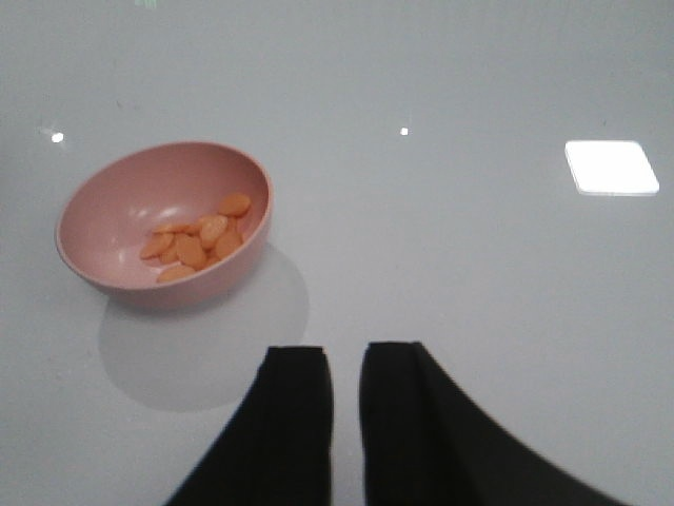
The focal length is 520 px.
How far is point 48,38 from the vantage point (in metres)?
0.620

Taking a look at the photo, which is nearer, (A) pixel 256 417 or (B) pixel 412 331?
(A) pixel 256 417

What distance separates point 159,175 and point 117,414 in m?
0.164

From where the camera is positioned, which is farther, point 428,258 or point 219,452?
point 428,258

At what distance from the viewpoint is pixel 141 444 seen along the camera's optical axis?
0.932 ft

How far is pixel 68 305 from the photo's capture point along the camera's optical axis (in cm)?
35.0

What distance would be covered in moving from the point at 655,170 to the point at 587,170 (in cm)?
5.2

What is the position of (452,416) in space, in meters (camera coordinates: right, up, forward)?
(0.019, -0.028, 0.084)

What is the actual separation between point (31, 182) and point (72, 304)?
0.150 meters

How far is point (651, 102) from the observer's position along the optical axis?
47.4cm

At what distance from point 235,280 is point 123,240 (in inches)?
3.81

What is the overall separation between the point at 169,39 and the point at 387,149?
1.056ft

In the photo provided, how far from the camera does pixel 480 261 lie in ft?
1.178

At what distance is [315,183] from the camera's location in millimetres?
421

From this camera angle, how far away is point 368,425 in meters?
0.094

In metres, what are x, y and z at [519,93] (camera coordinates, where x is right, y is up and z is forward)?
(0.176, 0.139, 0.495)

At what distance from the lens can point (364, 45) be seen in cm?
57.3

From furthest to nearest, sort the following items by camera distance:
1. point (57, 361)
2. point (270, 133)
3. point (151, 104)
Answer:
point (151, 104) > point (270, 133) > point (57, 361)

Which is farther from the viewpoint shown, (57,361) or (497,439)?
(57,361)

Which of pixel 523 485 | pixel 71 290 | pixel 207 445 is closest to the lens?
pixel 523 485

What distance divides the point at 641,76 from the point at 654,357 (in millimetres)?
321

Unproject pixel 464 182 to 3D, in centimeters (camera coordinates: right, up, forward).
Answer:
(10.4, 4.6, 41.4)

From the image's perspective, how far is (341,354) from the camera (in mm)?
315
